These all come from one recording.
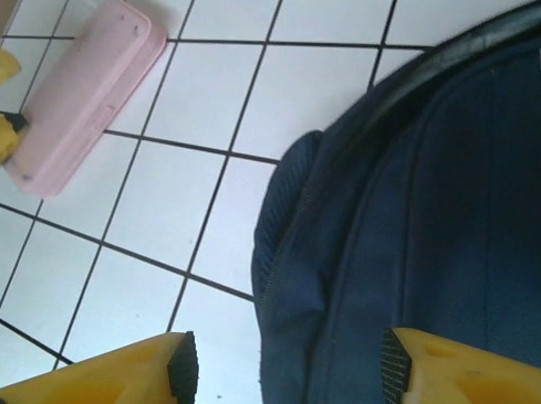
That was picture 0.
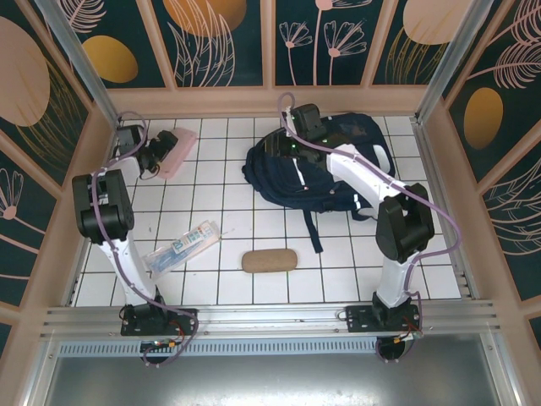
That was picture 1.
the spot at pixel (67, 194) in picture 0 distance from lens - 42.1 centimeters.
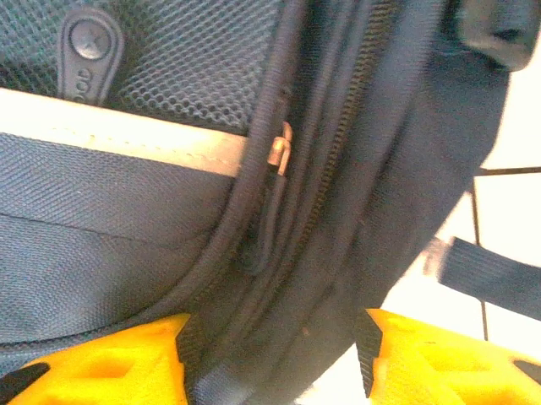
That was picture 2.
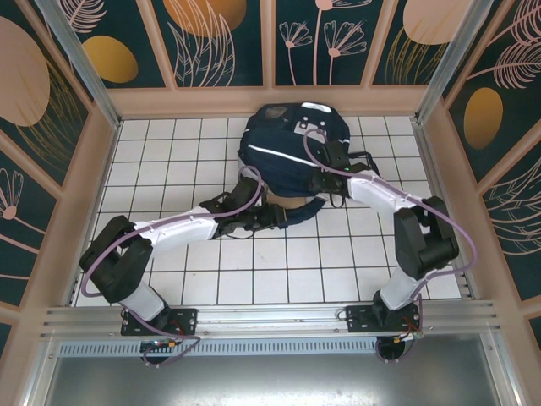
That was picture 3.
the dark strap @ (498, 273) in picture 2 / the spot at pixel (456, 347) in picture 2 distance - 9.2 centimeters.
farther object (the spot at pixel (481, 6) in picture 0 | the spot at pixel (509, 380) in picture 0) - The spot at pixel (481, 6) in picture 0.
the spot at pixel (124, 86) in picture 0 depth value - 41.8 centimeters.
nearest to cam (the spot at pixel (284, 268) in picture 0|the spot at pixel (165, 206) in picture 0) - The spot at pixel (284, 268) in picture 0.
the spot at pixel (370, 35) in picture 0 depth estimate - 32.0 centimeters.
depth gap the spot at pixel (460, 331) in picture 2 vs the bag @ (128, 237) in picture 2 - 8.0 centimeters.
